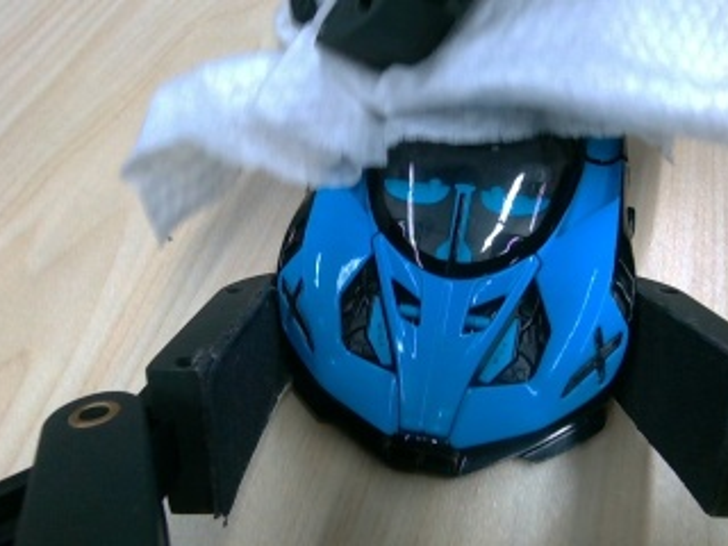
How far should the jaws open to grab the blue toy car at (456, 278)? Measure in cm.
5.9 cm.
